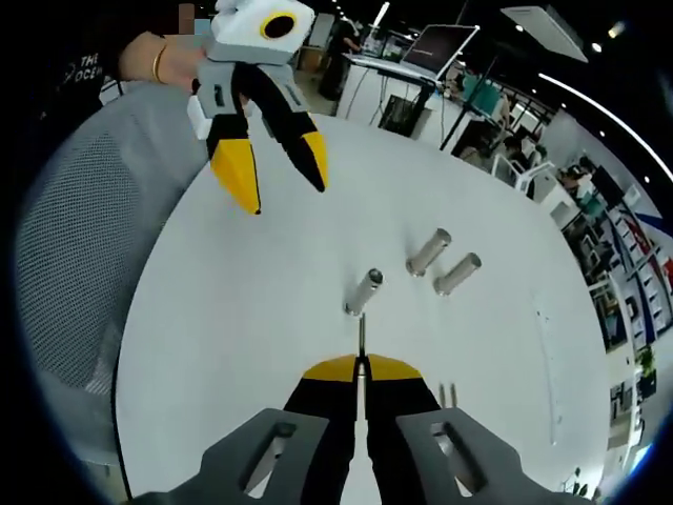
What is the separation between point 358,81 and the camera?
1.452m

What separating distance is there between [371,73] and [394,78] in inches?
47.50

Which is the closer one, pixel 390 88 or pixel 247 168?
pixel 247 168

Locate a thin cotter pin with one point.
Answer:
[360,339]

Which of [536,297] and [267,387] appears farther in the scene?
[536,297]

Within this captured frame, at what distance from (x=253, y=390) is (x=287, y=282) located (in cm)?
10.7

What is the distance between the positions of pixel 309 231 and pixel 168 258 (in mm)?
166

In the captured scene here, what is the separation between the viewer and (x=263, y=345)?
16.8 centimetres

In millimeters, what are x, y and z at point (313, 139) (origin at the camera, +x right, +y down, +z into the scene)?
(-29, -92, 156)

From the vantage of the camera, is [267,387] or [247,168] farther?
[267,387]

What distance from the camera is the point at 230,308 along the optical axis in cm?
17.7

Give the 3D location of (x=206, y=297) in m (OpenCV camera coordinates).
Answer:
(-0.134, 0.038, 0.174)

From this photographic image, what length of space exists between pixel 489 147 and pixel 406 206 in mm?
4292

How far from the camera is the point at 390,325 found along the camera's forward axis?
0.701 feet

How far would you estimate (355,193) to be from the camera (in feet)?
1.037

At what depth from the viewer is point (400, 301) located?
9.16 inches

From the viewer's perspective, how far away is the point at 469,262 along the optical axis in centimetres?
20.8

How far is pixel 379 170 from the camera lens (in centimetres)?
37.3
